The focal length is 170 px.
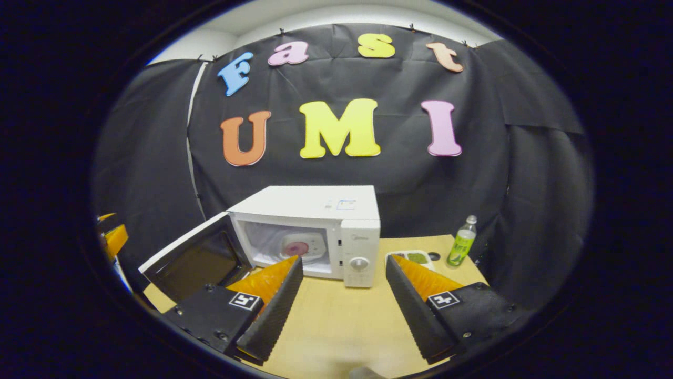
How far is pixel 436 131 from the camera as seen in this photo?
0.611 m

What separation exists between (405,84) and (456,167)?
1.644 feet

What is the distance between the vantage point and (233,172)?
2.612 feet

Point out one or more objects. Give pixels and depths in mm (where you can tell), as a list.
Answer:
- divided food tray (415, 258)
- microwave (315, 202): 487 mm
- green bottle (461, 242): 380 mm
- plate (302, 247)
- door (195, 258)

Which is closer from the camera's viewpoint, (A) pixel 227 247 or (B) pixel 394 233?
(A) pixel 227 247

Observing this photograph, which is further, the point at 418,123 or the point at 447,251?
the point at 418,123

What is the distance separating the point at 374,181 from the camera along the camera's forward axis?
2.421ft

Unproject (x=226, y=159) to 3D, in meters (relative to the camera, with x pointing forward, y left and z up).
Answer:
(0.776, 0.627, 0.221)

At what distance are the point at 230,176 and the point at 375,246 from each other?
0.865 metres

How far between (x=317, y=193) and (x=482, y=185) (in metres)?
0.810

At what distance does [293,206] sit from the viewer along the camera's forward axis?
468mm

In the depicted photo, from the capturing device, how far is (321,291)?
0.403 meters

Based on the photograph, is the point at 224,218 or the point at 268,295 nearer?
the point at 268,295

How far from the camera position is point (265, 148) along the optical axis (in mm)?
740

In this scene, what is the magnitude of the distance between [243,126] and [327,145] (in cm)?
47.6

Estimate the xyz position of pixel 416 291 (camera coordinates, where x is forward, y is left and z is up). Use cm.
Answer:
(7.8, -4.7, -6.7)

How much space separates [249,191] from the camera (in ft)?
2.677

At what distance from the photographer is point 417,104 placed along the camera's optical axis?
0.603 meters
